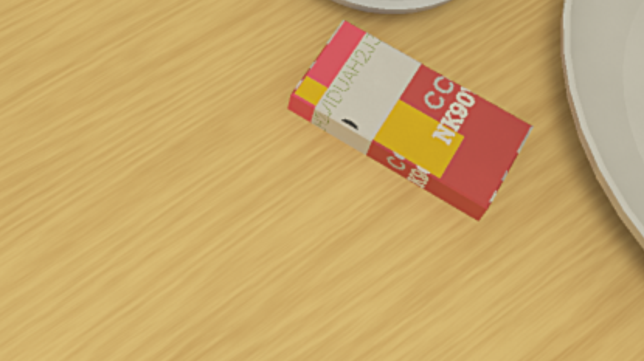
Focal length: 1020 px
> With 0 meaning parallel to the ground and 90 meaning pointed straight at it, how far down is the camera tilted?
Around 66 degrees.
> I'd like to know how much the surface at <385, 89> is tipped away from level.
Around 0 degrees.
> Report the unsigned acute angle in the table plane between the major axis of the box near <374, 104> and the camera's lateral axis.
Around 30 degrees.
